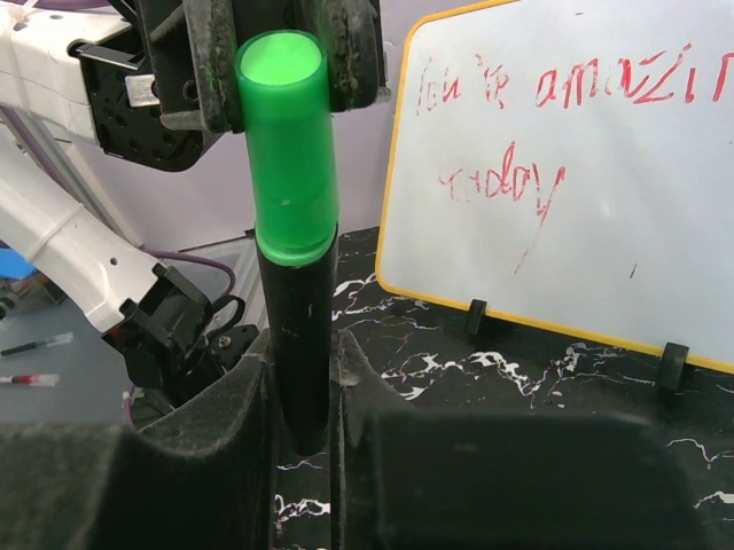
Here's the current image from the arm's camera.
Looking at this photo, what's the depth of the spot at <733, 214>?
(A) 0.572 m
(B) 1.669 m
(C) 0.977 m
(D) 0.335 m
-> D
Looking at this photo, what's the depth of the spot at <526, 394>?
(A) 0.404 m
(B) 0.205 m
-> A
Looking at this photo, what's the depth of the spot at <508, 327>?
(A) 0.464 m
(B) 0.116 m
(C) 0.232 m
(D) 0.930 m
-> A
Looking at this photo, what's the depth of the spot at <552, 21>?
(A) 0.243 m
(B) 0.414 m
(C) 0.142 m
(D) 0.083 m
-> B
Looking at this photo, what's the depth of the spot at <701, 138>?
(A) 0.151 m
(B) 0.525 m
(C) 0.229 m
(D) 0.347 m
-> D
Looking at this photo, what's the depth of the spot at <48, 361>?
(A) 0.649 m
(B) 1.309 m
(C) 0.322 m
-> A
